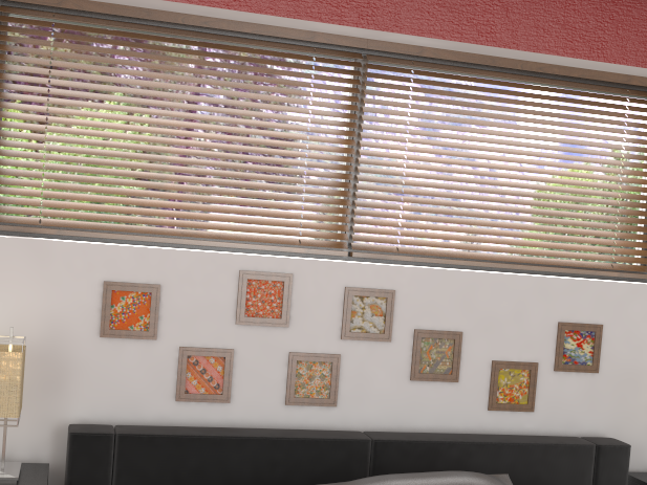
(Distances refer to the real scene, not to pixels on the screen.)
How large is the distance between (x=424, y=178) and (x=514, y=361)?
84cm

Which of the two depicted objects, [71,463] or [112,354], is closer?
[71,463]

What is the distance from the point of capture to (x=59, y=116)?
3.56 m

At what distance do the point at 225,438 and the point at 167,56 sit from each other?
4.87 feet

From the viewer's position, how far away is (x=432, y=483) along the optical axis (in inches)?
115

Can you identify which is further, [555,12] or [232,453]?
[555,12]

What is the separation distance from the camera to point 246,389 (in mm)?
3427

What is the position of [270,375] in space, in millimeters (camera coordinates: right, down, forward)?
(-200, 497, 3451)

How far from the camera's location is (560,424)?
3773mm

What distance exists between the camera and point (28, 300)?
127 inches

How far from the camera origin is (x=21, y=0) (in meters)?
3.44

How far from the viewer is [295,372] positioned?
11.4 ft

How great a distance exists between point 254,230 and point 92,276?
71cm

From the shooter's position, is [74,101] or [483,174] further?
[483,174]

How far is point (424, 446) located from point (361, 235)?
919 millimetres

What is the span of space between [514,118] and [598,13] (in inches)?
21.1

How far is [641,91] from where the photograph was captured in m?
4.16

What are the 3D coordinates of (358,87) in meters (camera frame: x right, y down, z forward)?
(0.14, -0.63, 3.84)

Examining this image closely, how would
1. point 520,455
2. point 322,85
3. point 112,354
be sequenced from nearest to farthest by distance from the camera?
1. point 112,354
2. point 520,455
3. point 322,85

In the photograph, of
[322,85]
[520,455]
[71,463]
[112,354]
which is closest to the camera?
[71,463]

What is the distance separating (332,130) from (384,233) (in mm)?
470

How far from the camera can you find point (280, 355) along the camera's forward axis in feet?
11.3

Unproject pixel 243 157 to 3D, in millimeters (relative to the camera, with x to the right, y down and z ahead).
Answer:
(-315, -335, 3690)
